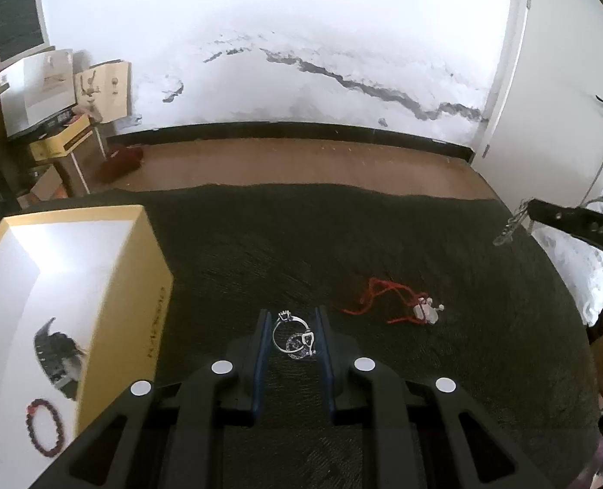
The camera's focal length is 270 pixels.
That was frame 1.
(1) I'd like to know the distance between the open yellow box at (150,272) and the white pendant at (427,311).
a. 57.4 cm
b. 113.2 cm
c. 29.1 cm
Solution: c. 29.1 cm
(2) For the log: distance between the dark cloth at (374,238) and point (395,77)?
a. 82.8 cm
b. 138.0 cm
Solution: b. 138.0 cm
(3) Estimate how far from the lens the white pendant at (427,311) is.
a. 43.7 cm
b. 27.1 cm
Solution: b. 27.1 cm
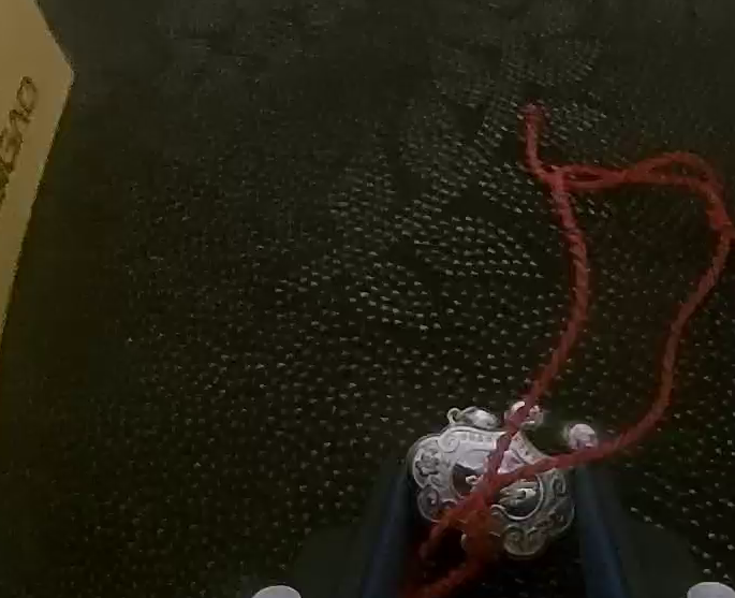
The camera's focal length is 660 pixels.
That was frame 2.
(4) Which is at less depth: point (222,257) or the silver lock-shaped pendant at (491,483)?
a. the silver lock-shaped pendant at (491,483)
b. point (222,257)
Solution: a. the silver lock-shaped pendant at (491,483)
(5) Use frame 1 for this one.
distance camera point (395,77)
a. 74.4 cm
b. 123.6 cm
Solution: b. 123.6 cm
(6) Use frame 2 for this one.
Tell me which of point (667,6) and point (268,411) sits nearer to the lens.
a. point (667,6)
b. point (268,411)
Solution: b. point (268,411)
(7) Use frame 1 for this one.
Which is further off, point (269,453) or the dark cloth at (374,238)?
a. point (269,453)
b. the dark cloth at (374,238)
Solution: b. the dark cloth at (374,238)
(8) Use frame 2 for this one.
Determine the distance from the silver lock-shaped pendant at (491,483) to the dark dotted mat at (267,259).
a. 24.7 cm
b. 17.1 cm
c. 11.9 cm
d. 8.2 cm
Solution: d. 8.2 cm
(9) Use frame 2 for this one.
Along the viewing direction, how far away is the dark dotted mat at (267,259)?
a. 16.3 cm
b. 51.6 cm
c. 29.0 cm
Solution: a. 16.3 cm
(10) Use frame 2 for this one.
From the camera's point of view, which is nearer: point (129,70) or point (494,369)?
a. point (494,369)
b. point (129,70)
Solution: a. point (494,369)
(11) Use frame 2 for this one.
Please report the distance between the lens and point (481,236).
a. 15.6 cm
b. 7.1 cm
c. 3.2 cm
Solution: a. 15.6 cm
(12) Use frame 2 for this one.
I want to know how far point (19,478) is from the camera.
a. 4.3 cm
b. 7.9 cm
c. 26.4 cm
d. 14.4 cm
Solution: d. 14.4 cm
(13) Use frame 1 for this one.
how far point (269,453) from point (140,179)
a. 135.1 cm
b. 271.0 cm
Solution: a. 135.1 cm
